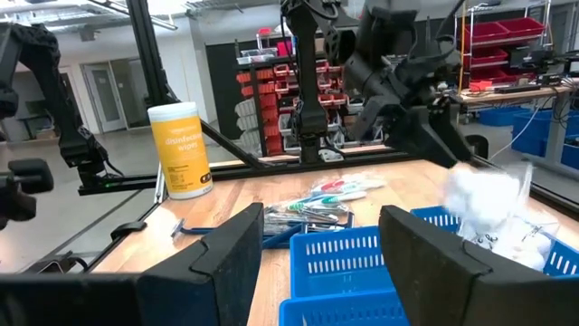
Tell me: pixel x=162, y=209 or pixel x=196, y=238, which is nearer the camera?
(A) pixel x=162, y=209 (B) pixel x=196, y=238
(B) pixel x=196, y=238
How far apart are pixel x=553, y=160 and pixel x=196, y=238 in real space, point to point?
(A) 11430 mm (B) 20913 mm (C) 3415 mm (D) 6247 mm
(C) 3415 mm
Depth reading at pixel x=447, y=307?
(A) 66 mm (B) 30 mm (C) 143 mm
(A) 66 mm
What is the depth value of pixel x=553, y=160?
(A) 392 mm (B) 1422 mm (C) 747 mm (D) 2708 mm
(D) 2708 mm
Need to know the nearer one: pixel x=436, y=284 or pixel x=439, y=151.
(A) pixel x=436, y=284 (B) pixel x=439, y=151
(A) pixel x=436, y=284
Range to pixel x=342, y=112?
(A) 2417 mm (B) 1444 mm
(A) 2417 mm
